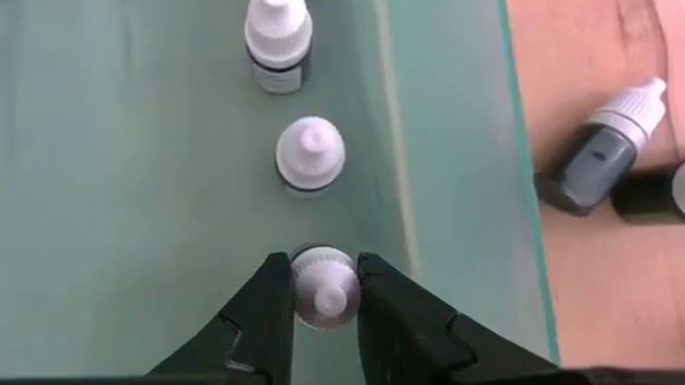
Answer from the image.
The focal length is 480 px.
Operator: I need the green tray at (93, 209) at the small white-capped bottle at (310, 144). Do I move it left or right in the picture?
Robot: right
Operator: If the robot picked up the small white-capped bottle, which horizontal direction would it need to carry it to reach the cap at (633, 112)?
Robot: right
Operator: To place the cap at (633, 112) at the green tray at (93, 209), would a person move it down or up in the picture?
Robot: down
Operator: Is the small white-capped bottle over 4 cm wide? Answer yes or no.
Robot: no
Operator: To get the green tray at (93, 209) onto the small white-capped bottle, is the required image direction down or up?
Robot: up
